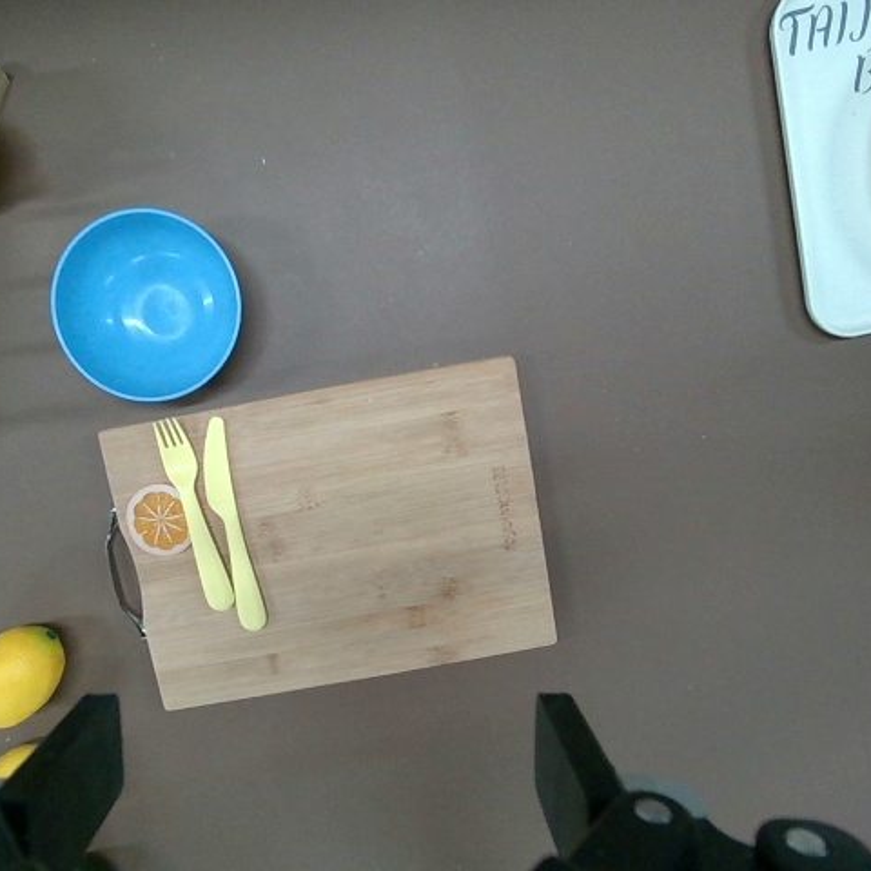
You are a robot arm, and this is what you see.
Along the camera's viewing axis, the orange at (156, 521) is 554 mm out.
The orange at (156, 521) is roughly 48 mm across.
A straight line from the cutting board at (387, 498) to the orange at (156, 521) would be 183 mm long.
